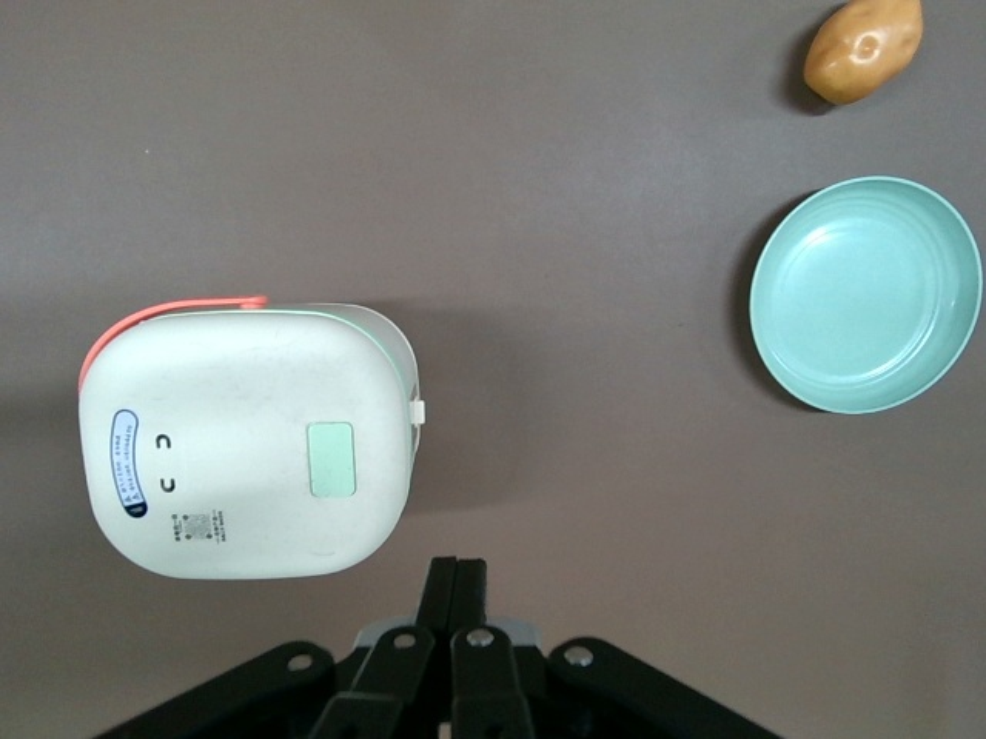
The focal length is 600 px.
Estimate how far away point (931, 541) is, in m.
0.559
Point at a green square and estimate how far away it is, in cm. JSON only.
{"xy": [332, 461], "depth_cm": 33.5}
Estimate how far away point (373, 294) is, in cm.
50.3
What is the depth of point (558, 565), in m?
0.550
